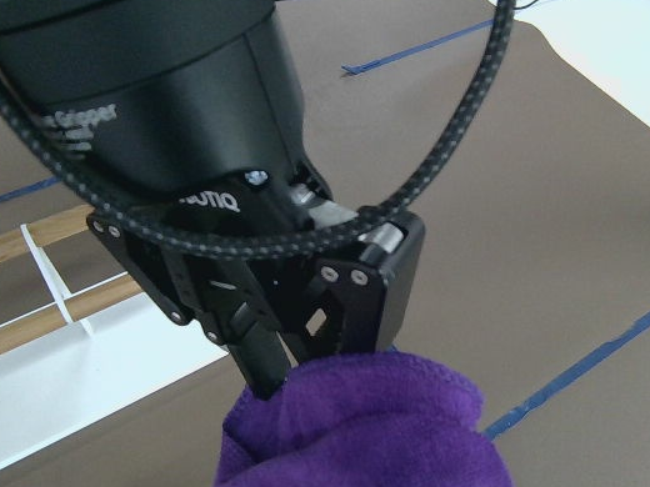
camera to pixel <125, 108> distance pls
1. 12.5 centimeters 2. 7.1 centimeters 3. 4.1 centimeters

1

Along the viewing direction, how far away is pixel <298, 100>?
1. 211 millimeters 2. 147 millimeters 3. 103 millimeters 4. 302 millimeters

2

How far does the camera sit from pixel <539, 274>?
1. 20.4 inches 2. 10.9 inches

1

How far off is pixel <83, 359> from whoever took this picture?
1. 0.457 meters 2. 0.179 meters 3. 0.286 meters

1

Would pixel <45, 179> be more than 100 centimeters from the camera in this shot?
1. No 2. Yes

1

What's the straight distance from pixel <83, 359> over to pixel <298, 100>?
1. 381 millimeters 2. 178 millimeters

1

